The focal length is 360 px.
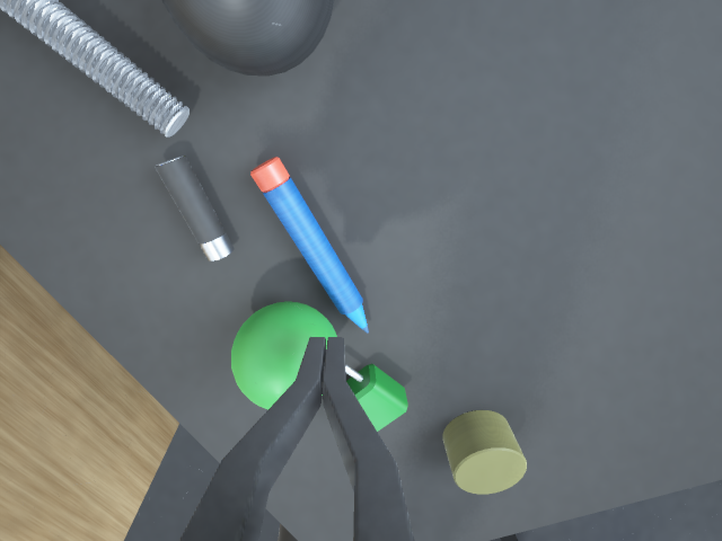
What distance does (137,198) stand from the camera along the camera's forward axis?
0.585 ft

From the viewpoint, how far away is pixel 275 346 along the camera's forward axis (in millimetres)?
166

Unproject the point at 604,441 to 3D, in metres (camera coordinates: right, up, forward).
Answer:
(0.192, -0.135, 0.284)

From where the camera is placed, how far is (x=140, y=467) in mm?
607

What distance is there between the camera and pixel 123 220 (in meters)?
0.183

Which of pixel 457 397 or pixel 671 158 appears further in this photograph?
pixel 457 397

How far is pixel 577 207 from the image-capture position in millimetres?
191

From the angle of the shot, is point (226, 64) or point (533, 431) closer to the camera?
point (226, 64)

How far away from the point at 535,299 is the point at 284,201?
15.8 centimetres

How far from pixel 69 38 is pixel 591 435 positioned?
387mm

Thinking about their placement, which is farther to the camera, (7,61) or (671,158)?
(671,158)

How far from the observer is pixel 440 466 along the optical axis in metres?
0.290

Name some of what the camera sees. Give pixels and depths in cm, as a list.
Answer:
- ball [274, 348]: 16.6 cm
- cylinder [483, 452]: 23.3 cm
- marker [309, 238]: 17.6 cm
- charger [378, 395]: 21.8 cm
- bolt [99, 61]: 13.5 cm

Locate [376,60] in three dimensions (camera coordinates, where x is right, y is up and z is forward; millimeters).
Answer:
(7, 91, 155)

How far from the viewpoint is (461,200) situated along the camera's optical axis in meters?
0.186

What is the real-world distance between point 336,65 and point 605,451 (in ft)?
1.120

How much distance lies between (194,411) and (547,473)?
286 mm

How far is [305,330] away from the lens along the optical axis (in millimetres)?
173
